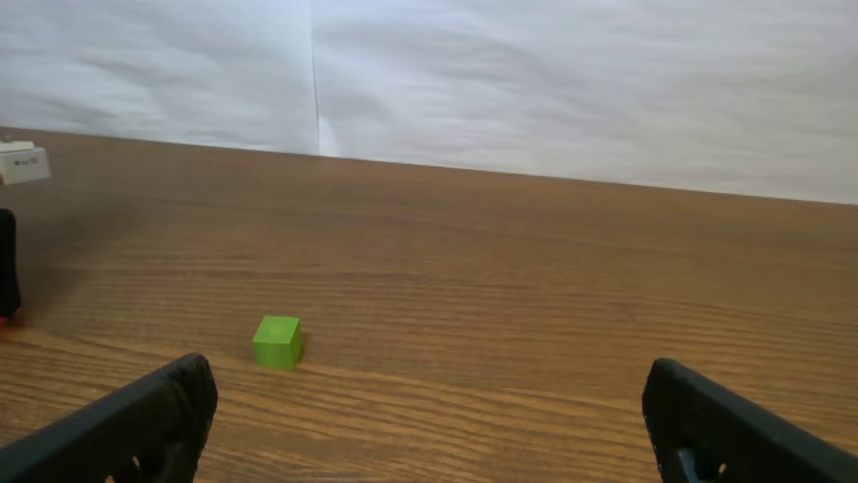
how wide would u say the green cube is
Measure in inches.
1.3
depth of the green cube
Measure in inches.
12.0
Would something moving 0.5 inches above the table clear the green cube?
no
